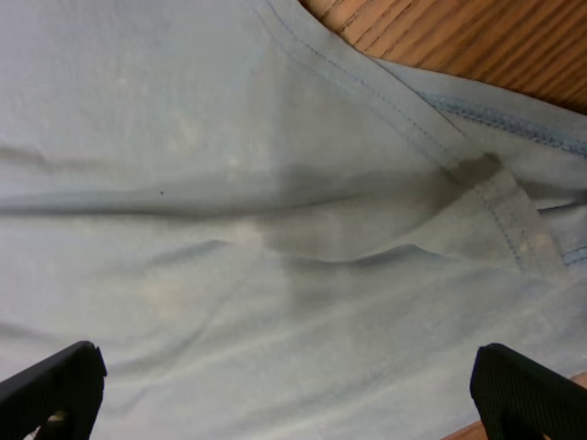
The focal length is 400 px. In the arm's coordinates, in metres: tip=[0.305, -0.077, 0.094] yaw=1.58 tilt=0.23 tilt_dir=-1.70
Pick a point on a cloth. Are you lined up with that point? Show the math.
Cloth: at (273, 209)
Where the gripper would land: (337, 213)
Error right in the picture: about -0.031 m
Error up in the picture: about -0.003 m
Picture right, in the arm's axes = (cos(yaw), sin(yaw)) = (cos(1.58), sin(1.58)) = (-0.009, 1.000)
Picture up, in the arm's axes = (-sin(yaw), cos(yaw)) = (-1.000, -0.009)
Move = error right * picture right + error up * picture up = -0.031 * (-0.009, 1.000) + (-0.003) * (-1.000, -0.009) = (0.003, -0.031) m
Target = tip + move = (0.305, -0.077) + (0.003, -0.031) = (0.308, -0.108) m
Length of the move = sqrt(0.003^2 + (-0.031)^2) = 0.031 m
Lined up (within 0.02 m)? 0.031 >= 0.02, so no
